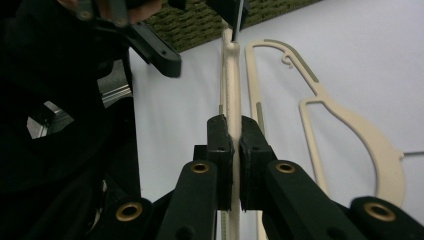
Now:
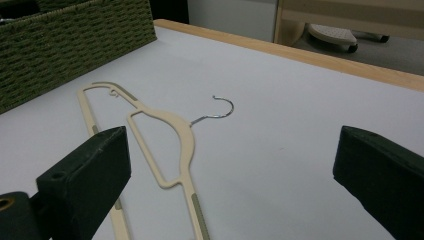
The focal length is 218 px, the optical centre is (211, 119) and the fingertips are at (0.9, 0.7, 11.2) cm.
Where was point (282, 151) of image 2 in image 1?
out of view
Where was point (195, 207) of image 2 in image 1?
out of view
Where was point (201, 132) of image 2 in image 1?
[417, 178]
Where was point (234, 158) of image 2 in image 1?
out of view
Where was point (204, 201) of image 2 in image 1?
out of view
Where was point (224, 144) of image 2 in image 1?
out of view
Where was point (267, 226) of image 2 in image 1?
out of view
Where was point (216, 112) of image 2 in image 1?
out of view
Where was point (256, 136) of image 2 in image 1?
out of view
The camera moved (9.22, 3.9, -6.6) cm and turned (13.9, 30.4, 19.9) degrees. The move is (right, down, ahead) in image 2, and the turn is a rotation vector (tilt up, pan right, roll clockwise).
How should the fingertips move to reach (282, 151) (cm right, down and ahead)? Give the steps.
Match in image 1: out of view, so can't triangulate
Estimated depth ≈ 26.6 cm
Right of the camera = (x - centre x) * depth / focal length = (282 - 211) * 26.6 / 218 = 8.7 cm
Down from the camera = (y - centre y) * depth / focal length = (151 - 119) * 26.6 / 218 = 3.9 cm
Offset = (right, down, depth) - fingertips = (8.7, 3.9, 26.6) - (0.9, 0.7, 11.2) = (7.8, 3.2, 15.4) cm
Would the fingertips close on that exact spot? no
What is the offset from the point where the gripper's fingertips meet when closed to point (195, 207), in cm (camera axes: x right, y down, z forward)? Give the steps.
Match in image 1: out of view, so can't triangulate
Estimated depth ≈ 21.8 cm
Right of the camera = (x - centre x) * depth / focal length = (195 - 211) * 21.8 / 218 = -1.6 cm
Down from the camera = (y - centre y) * depth / focal length = (207 - 119) * 21.8 / 218 = 8.8 cm
Offset = (right, down, depth) - fingertips = (-1.6, 8.8, 21.8) - (0.9, 0.7, 11.2) = (-2.5, 8.1, 10.6) cm
Would the fingertips close on that exact spot? no
